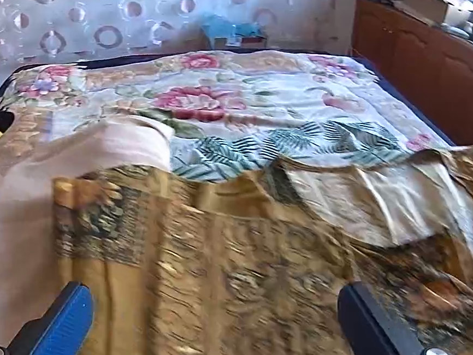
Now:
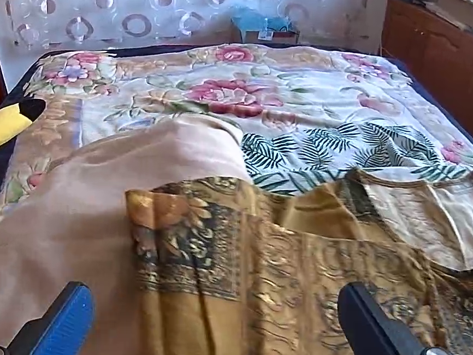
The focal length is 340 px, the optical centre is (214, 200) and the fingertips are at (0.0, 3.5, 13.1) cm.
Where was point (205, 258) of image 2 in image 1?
[112, 231]
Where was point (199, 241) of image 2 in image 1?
[108, 217]
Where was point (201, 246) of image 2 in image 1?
[110, 221]
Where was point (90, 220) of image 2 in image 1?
[30, 206]
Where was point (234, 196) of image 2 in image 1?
[145, 181]
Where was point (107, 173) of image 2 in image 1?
[46, 168]
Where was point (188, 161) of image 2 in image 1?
[108, 153]
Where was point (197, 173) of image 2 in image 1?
[115, 163]
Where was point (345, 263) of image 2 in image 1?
[255, 239]
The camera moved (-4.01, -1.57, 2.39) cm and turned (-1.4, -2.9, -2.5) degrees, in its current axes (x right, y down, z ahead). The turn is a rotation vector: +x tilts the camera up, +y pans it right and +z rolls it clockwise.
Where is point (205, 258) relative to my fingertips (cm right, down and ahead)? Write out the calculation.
Same point in image 1: (112, 231)
Lens distortion: small
With the camera's turn undone = (112, 231) rotated by (1.4, 2.9, 2.5) degrees = (130, 218)
Parallax in x = 130 - 205 = -75 px
Pixels from centre = 130 - 214 = -84 px
Depth = (focal length * move right - pixels from centre * move ahead) / parallax = (340 * (-4.01) - (-84) * 2.39) / (-75) = (-1363.4 - (-200.76)) / (-75) = -1162.64 / (-75) = 15.5 cm
Right of the camera = (x - centre x) * depth / focal length = (205 - 214) * 15.5 / 340 = -0.4 cm
Down from the camera = (y - centre y) * depth / focal length = (258 - 200) * 15.5 / 340 = 2.6 cm
Offset = (right, down, depth) - fingertips = (-0.4, 2.6, 15.5) - (0.0, 3.5, 13.1) = (-0.4, -0.9, 2.4) cm
Would the fingertips close on that exact spot? no
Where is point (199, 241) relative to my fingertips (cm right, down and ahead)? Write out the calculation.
Same point in image 1: (108, 217)
Lens distortion: small
With the camera's turn undone = (108, 217) rotated by (1.4, 2.9, 2.5) degrees = (126, 204)
Parallax in x = 126 - 199 = -73 px
Pixels from centre = 126 - 214 = -88 px
Depth = (focal length * move right - pixels from centre * move ahead) / parallax = (340 * (-4.01) - (-88) * 2.39) / (-73) = (-1363.4 - (-210.32)) / (-73) = -1153.08 / (-73) = 15.8 cm
Right of the camera = (x - centre x) * depth / focal length = (199 - 214) * 15.8 / 340 = -0.7 cm
Down from the camera = (y - centre y) * depth / focal length = (241 - 200) * 15.8 / 340 = 1.9 cm
Offset = (right, down, depth) - fingertips = (-0.7, 1.9, 15.8) - (0.0, 3.5, 13.1) = (-0.7, -1.6, 2.7) cm
Would the fingertips close on that exact spot? no
